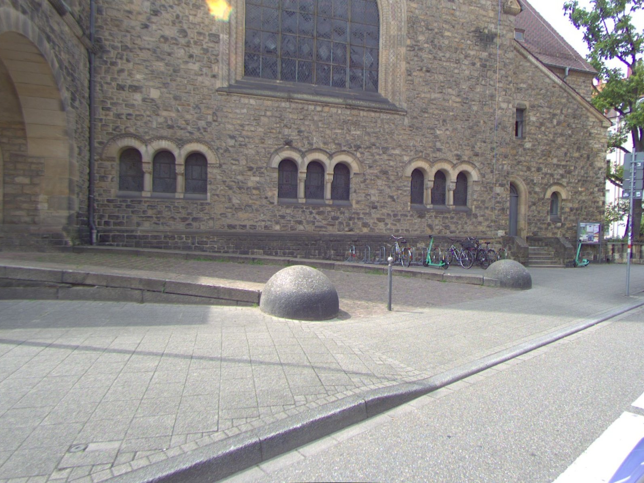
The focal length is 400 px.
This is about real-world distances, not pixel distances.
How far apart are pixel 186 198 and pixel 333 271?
19.4ft

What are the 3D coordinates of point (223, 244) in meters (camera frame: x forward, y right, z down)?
(14.03, -3.39, 0.08)

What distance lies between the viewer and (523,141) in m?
18.1

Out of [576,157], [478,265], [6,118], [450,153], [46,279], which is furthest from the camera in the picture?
[576,157]

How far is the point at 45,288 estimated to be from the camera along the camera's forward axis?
21.7ft

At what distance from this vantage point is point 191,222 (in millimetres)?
13850

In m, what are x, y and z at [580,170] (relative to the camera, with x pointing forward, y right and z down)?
(18.85, 12.51, -3.28)

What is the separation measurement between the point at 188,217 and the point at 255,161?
2949 mm

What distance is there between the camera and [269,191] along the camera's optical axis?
1446 cm

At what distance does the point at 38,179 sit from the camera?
11294mm

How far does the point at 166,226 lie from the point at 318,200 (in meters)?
5.40

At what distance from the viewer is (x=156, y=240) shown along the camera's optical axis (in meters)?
13.5

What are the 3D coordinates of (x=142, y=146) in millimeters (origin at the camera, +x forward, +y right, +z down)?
(13469, -5933, -3028)

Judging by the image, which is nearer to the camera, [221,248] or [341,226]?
[221,248]

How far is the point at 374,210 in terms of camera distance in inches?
607

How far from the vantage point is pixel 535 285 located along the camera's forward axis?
35.6 ft

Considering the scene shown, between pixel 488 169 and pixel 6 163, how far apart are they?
649 inches

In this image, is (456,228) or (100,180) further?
(456,228)

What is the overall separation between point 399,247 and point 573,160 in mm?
10890

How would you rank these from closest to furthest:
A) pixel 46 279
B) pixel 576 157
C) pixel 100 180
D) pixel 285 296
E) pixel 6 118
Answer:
pixel 285 296
pixel 46 279
pixel 6 118
pixel 100 180
pixel 576 157

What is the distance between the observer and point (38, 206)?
1132 cm

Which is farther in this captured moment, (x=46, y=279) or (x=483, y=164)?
(x=483, y=164)

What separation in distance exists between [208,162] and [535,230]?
584 inches
